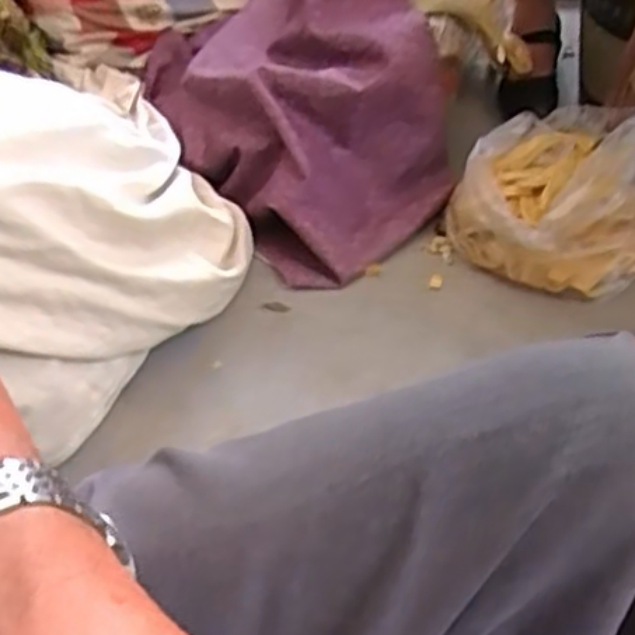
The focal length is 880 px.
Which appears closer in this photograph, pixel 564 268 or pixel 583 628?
pixel 583 628

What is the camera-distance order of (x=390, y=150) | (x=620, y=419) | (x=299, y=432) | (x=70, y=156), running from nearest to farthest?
(x=620, y=419) < (x=299, y=432) < (x=70, y=156) < (x=390, y=150)

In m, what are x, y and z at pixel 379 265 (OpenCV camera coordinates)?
(0.081, -0.064, 1.124)

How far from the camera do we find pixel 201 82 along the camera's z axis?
124.1 cm

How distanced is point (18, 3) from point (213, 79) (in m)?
0.521

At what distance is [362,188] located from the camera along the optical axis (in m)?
1.193

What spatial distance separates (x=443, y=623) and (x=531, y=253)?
0.736 meters

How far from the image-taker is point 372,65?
3.831 feet

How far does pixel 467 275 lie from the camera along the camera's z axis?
110.9 cm

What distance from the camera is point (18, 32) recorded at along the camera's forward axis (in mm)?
1533

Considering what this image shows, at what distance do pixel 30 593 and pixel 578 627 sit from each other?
0.222 metres

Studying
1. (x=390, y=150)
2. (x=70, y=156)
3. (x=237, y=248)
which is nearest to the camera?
(x=70, y=156)

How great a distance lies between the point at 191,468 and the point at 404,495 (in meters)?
0.099

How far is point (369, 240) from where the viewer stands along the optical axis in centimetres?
116.7

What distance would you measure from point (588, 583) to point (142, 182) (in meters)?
0.776

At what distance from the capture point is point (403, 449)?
0.354 meters

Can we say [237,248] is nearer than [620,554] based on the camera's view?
No

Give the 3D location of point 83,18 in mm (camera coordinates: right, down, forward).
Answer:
(-375, -484, 1542)

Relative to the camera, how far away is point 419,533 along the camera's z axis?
1.123ft

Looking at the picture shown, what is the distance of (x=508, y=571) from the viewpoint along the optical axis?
0.341 meters

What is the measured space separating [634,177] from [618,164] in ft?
0.084

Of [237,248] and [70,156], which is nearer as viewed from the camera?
[70,156]

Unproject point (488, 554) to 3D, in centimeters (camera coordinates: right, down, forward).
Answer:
(6.8, 9.4, 33.8)
